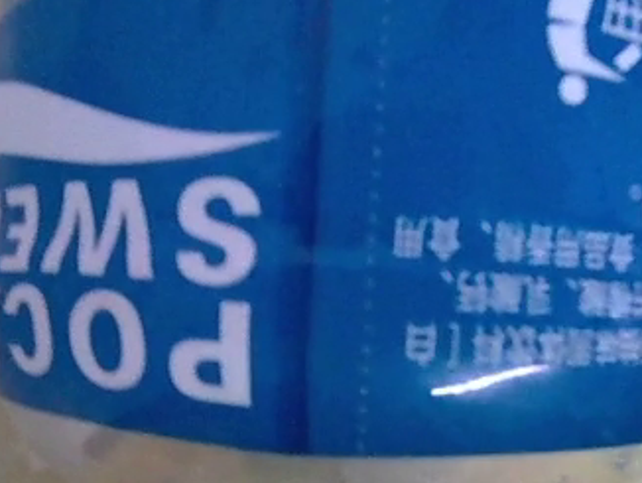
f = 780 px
What's the distance to the blue-labelled bottle seen at (357, 133) from the camera position? Use centimetres. Reply in plain English.
Depth: 5.2 cm.
